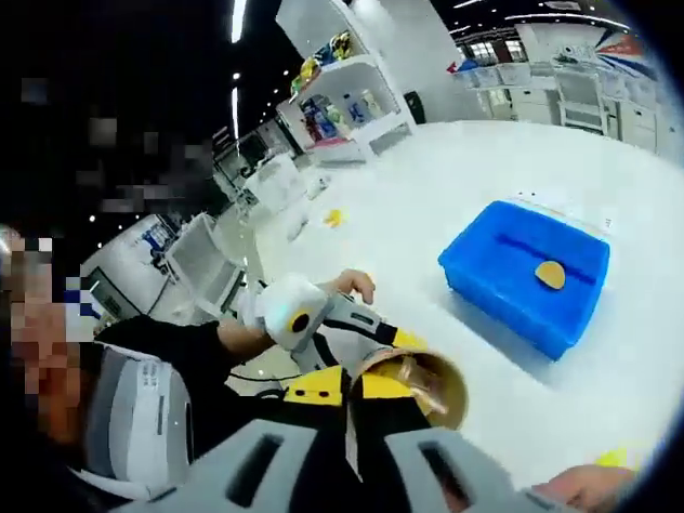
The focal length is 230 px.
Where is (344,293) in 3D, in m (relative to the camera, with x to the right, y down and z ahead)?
(0.003, 0.048, 0.290)

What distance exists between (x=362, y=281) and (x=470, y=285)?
14.7cm

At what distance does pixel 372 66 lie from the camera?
868 mm

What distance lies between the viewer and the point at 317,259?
624 mm

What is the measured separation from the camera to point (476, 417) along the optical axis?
188 millimetres

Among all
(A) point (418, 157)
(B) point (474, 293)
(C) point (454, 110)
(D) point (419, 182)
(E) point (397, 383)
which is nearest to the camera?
(E) point (397, 383)

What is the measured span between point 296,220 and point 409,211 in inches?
19.29

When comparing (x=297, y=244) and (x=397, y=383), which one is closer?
(x=397, y=383)

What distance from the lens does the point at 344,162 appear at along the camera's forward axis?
49.96 inches

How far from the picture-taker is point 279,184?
1094 mm

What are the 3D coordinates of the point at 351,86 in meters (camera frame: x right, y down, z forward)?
(0.041, -1.002, 1.070)

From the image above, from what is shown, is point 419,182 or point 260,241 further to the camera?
point 260,241

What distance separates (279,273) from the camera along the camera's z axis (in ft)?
2.227

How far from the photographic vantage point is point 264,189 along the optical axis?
108.3 centimetres

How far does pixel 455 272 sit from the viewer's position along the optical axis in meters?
0.285

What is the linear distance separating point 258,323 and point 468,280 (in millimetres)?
258

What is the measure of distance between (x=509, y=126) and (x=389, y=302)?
94.6 centimetres

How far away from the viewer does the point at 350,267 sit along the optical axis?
0.525 metres

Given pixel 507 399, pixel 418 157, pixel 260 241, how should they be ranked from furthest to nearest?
pixel 260 241
pixel 418 157
pixel 507 399

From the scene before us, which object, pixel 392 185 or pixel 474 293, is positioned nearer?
pixel 474 293

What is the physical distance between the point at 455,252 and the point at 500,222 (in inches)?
5.01

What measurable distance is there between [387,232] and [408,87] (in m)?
2.573

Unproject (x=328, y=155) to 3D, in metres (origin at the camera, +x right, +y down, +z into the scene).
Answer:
(-0.094, -0.668, 1.405)
